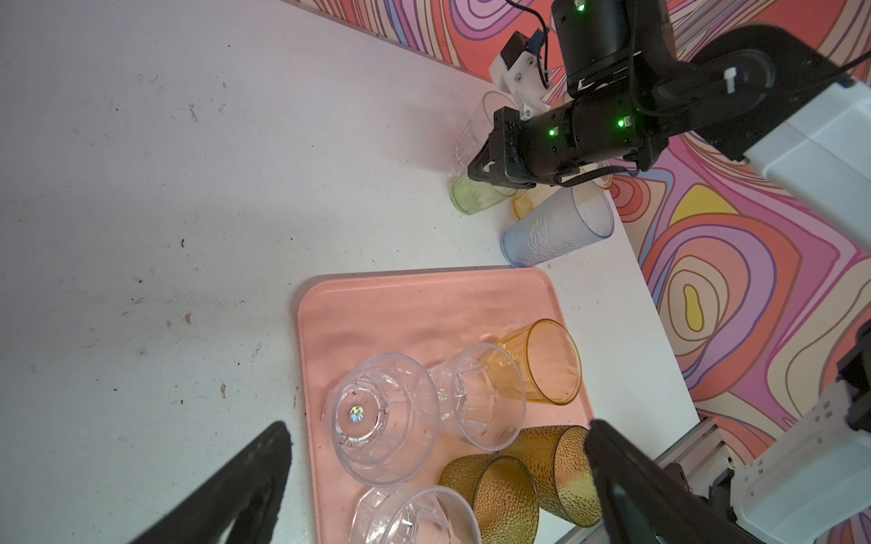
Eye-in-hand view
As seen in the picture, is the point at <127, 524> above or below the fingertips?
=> Below.
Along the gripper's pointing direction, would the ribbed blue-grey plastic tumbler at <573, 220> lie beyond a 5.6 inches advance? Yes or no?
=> Yes.
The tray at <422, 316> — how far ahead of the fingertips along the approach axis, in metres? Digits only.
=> 0.24
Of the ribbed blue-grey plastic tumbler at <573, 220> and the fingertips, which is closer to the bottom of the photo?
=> The fingertips.
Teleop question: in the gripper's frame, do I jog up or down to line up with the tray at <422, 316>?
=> down
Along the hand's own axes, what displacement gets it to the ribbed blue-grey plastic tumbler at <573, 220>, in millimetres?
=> 164 right, then 31 down, then 289 forward
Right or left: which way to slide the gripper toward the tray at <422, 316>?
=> left
